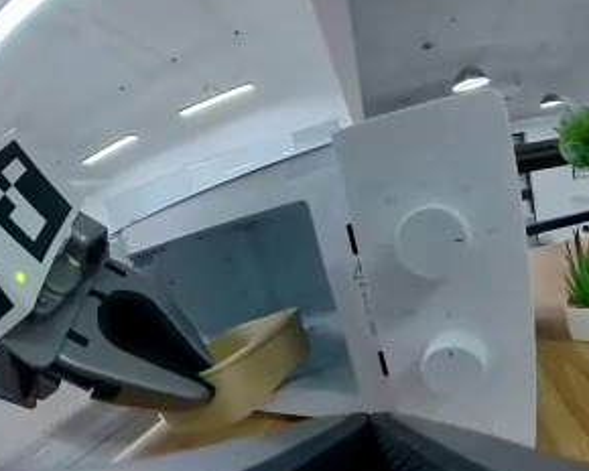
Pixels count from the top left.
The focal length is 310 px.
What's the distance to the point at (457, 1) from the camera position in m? 2.98
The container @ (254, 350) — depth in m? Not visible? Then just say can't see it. 0.24
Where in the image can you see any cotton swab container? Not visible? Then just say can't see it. can't see it
